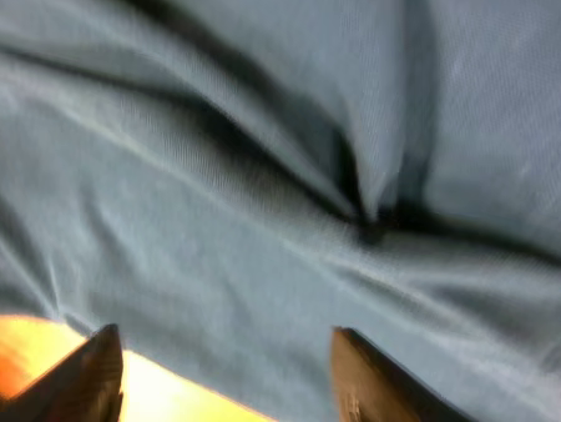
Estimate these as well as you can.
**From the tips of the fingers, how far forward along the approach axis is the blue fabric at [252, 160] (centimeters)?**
It's 11.3 centimeters.

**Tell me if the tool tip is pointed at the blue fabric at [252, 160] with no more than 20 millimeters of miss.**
yes

